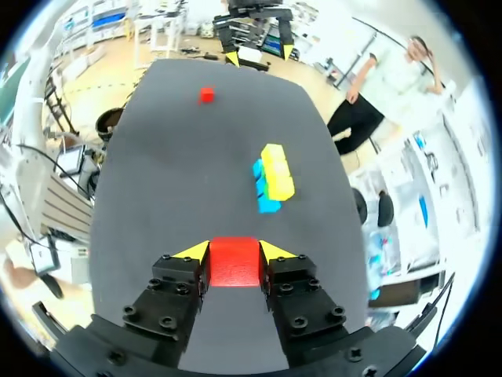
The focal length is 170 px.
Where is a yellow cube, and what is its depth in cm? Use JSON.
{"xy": [279, 186], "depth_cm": 25.3}
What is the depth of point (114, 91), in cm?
115.3
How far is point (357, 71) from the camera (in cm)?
235.6
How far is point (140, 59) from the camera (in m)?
1.538
